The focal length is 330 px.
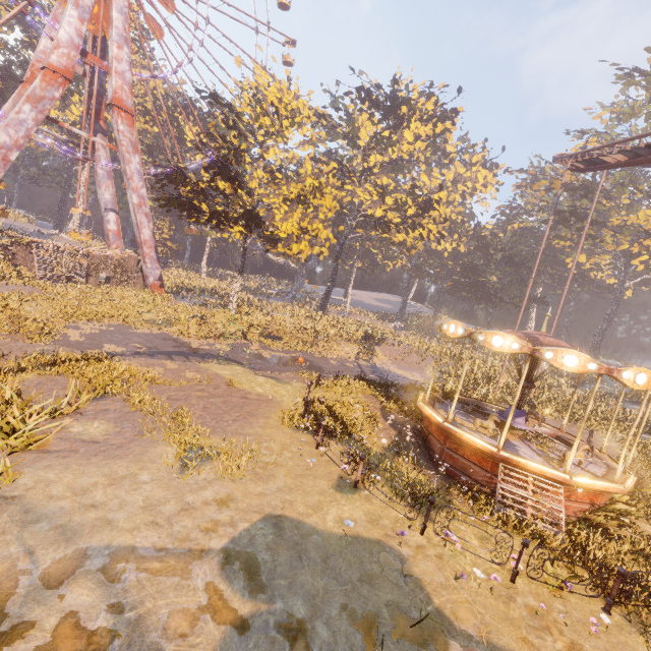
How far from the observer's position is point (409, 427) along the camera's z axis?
13852 mm

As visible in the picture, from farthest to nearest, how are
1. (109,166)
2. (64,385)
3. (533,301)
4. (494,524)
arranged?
1. (533,301)
2. (109,166)
3. (64,385)
4. (494,524)

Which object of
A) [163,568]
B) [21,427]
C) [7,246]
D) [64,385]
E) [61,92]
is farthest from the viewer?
[7,246]

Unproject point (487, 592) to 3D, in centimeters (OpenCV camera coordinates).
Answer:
(330, 543, 662)

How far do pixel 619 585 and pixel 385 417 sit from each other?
8.80 metres

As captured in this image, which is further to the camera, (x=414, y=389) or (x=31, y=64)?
(x=31, y=64)

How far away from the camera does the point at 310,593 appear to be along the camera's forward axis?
567 cm

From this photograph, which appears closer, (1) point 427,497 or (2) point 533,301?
(1) point 427,497

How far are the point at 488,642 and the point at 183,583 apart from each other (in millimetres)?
5280

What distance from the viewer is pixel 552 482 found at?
10070 millimetres

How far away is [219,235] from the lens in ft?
198

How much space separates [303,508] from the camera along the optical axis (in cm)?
778

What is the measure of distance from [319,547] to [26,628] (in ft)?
14.9

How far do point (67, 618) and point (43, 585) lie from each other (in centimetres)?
75

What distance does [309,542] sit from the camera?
22.2ft

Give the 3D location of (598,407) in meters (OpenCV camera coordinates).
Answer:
(19.39, 5.81, 23.11)

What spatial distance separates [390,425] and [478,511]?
4.85m

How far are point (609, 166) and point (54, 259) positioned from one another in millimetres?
38629

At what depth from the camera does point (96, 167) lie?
104ft

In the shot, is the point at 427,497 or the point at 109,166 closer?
the point at 427,497

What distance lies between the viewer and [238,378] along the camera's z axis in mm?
14617

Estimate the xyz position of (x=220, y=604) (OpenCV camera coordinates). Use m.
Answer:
(-1.65, 4.38, 5.11)

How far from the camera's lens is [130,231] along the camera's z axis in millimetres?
70062
